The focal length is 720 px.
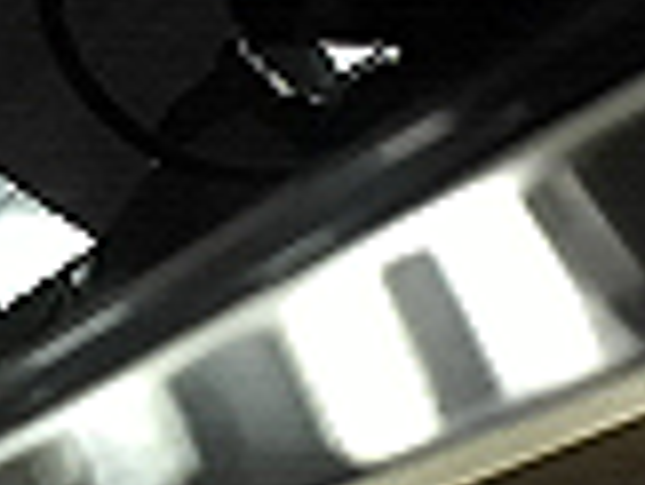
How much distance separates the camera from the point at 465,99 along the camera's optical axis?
0.277 feet

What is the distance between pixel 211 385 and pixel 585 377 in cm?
4.7

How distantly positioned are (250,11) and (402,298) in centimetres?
4.4

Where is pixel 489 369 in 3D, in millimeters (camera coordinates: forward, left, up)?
(84, -20, -15)

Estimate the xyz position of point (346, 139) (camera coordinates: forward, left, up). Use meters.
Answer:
(0.092, -0.003, 0.013)

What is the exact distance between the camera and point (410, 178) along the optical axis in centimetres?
8.4

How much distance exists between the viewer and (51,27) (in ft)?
0.348

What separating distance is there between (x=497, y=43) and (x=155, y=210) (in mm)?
52

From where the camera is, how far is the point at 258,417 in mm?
93

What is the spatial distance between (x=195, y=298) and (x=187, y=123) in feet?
0.083

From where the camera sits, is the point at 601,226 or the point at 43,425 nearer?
the point at 601,226

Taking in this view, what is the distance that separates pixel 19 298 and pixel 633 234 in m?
0.090

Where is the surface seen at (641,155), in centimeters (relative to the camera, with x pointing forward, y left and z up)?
(7.3, -3.3, 0.9)

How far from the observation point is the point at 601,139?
0.244ft

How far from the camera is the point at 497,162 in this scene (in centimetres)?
7.8

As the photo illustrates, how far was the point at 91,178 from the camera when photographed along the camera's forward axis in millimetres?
108

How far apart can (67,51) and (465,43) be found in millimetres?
58

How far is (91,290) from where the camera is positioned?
106 mm

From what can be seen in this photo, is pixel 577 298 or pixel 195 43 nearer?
pixel 577 298

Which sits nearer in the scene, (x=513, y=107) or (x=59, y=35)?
(x=513, y=107)

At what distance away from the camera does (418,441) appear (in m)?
0.090
